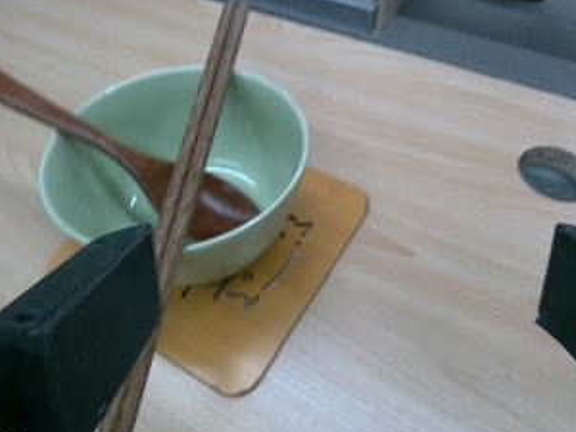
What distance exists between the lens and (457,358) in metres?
0.196

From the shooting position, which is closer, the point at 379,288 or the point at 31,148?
the point at 379,288

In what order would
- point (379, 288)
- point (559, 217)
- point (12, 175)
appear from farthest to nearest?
point (12, 175)
point (559, 217)
point (379, 288)

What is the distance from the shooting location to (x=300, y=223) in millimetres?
245

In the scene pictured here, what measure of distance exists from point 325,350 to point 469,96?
8.90 inches

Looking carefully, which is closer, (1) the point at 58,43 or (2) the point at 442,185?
(2) the point at 442,185

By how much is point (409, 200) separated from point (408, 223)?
0.059 feet

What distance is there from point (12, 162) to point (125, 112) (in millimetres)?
119

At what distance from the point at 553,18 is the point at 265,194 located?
1730 mm

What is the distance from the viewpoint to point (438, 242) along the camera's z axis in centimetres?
23.5

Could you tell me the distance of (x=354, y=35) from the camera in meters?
1.444

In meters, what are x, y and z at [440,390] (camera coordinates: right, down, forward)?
(0.071, 0.081, 0.188)

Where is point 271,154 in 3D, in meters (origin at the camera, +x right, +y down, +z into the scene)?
(-0.009, -0.034, 0.232)

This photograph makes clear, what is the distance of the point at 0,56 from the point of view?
373 millimetres

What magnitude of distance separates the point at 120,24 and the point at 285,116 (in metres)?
0.274

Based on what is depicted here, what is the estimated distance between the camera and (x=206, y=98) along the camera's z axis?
0.206 metres

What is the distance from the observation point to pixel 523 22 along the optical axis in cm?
145.4

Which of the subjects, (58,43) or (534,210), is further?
(58,43)

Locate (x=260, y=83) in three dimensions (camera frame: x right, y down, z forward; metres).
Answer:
(-0.014, -0.070, 0.221)

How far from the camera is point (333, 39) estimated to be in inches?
14.46

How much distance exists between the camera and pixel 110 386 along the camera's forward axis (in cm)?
7.3

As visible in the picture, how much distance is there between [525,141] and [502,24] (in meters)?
1.473

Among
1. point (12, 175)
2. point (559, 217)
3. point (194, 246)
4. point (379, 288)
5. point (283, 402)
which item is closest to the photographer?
point (194, 246)
